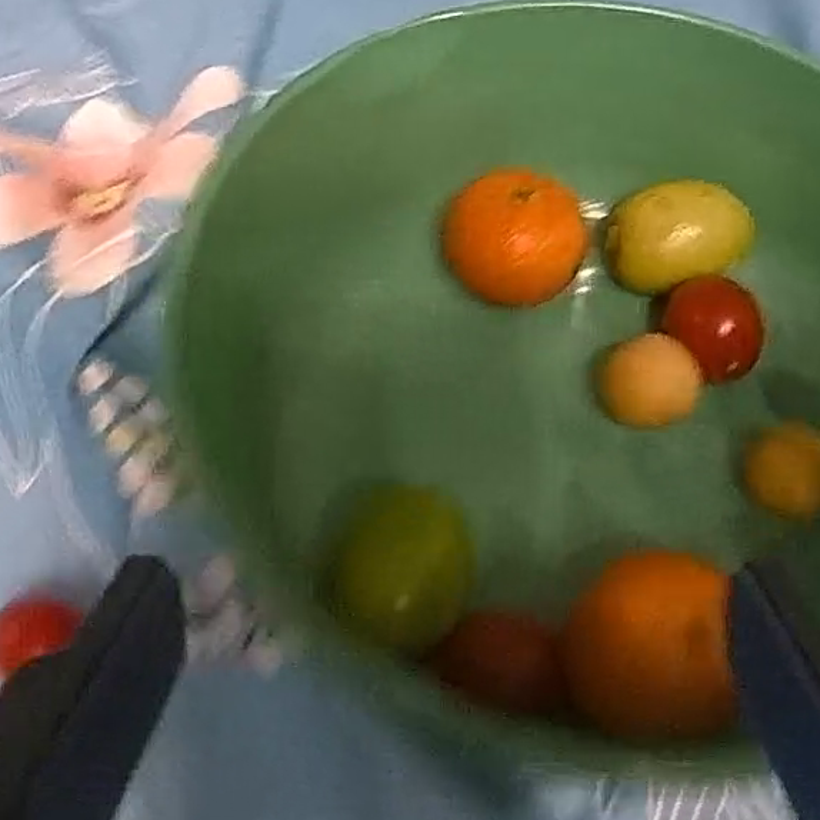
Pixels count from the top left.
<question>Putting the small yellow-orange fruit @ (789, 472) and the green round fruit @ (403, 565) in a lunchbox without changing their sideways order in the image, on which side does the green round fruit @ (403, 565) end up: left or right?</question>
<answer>Left.</answer>
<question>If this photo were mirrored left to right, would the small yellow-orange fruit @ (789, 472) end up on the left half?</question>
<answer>Yes.</answer>
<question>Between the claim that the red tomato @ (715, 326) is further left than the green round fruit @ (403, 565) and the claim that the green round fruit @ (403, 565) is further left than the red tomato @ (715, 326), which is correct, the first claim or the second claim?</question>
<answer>The second claim.</answer>
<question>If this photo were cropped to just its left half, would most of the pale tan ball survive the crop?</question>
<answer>No.</answer>
